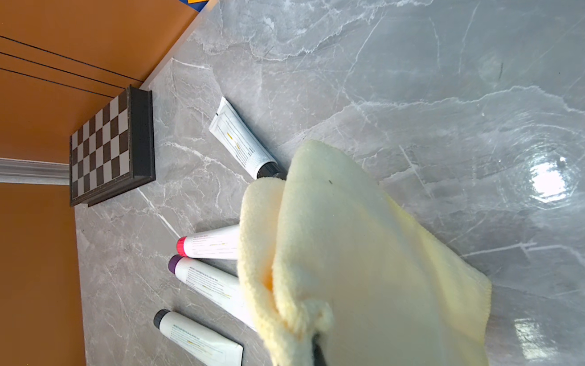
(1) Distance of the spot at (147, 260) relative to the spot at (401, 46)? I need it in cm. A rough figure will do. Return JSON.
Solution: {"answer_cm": 52}
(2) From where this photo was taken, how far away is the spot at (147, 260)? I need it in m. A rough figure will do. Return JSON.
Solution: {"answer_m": 0.55}
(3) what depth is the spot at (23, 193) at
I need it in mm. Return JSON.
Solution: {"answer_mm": 768}
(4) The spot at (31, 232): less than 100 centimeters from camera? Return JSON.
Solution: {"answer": true}
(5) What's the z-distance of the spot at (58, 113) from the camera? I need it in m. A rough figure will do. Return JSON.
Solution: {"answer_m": 0.66}
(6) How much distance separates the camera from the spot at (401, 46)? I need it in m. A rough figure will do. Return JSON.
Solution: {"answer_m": 0.28}
